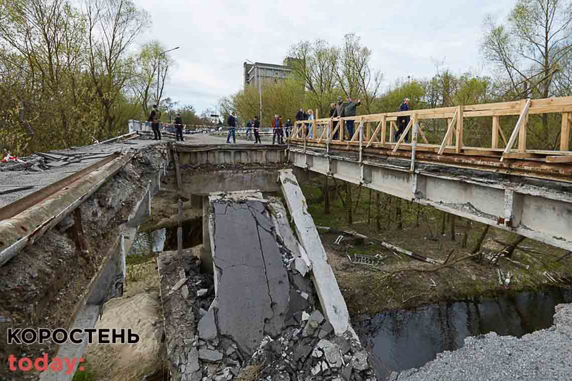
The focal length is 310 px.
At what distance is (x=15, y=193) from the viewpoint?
9.93 feet

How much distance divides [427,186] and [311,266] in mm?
3553

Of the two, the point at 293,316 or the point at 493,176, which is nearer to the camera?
the point at 493,176

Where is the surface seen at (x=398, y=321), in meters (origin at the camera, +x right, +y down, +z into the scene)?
(4.17, 4.86, 11.57)

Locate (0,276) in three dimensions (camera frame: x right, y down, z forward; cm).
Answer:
(-169, 51, 184)

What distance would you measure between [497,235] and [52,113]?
2222 centimetres

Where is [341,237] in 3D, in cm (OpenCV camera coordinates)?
(312, 265, 1739)

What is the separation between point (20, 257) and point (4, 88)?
35.8 ft

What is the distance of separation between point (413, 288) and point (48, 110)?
1527cm

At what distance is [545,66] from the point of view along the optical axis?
575 inches

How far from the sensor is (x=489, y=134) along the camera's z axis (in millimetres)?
13641

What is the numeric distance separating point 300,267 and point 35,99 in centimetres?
1073

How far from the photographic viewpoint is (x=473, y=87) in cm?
1691

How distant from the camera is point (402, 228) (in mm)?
19656

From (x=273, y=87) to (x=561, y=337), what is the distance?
2834 cm

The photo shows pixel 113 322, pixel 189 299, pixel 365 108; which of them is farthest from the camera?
pixel 365 108

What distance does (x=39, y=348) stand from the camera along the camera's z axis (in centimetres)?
192

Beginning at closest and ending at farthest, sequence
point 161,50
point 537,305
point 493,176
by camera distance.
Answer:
1. point 493,176
2. point 537,305
3. point 161,50

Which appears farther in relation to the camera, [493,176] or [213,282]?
[213,282]

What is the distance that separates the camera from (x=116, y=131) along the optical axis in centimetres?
2248

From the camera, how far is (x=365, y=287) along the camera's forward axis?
1277 cm

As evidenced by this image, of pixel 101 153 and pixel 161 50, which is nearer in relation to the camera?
pixel 101 153

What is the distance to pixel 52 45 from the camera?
13531 millimetres
